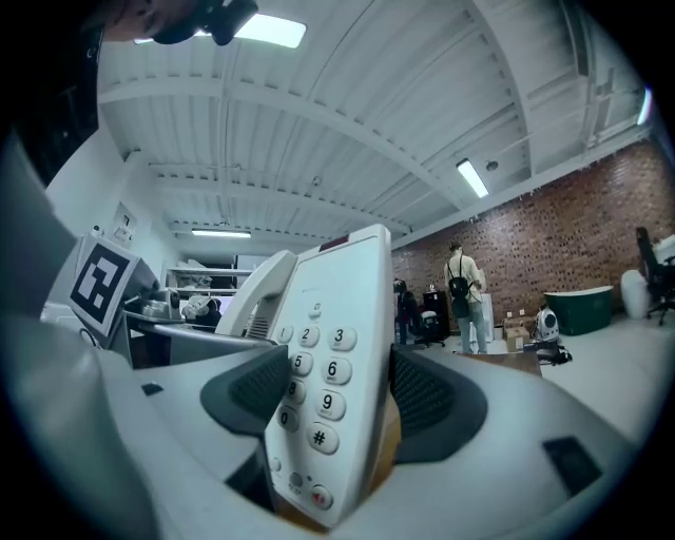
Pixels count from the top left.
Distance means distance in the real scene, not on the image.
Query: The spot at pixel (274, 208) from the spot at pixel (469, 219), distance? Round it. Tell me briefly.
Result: About 3.8 m.
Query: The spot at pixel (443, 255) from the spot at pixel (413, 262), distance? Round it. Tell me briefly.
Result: About 0.8 m.
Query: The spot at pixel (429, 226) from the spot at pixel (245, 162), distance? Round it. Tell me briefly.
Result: About 3.8 m.
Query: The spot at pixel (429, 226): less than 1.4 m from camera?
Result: No
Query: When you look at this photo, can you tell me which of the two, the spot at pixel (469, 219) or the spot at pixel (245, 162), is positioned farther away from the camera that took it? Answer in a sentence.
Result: The farther one is the spot at pixel (469, 219).
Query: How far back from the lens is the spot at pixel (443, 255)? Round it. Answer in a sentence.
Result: That's 3.1 m.
